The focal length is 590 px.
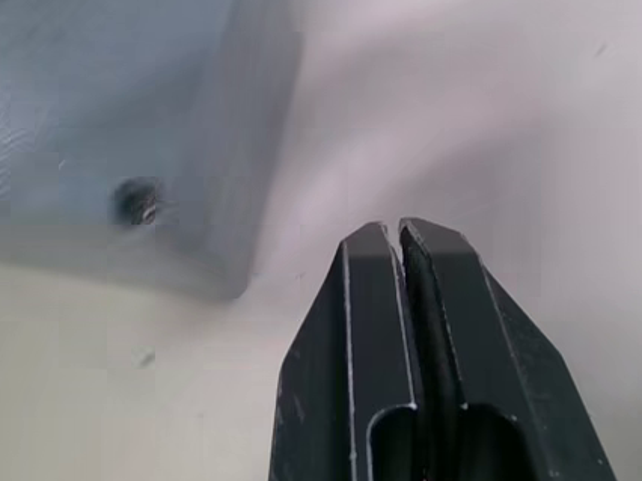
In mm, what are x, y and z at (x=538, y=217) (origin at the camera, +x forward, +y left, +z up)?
(136, -51, 5)

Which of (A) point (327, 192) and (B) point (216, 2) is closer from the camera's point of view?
(B) point (216, 2)

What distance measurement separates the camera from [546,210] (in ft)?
0.448

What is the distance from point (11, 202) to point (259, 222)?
0.059m

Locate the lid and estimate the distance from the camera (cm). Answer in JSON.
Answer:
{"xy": [48, 6], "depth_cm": 10.0}

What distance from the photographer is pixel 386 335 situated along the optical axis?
6.5 centimetres

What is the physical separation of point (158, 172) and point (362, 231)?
0.032m

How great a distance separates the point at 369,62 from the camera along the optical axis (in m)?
0.150

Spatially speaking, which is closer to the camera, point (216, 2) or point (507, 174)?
point (216, 2)

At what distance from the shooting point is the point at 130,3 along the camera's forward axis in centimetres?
9.9

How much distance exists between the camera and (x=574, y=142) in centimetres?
13.9

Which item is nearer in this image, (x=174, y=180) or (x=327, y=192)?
(x=174, y=180)

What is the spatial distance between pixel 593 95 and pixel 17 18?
12.7cm

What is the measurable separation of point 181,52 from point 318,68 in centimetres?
6.2

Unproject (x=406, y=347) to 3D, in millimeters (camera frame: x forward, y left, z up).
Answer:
(64, -9, -12)

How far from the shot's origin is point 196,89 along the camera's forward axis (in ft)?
0.307

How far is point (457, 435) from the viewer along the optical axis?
0.062 m

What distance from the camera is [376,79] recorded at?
149mm
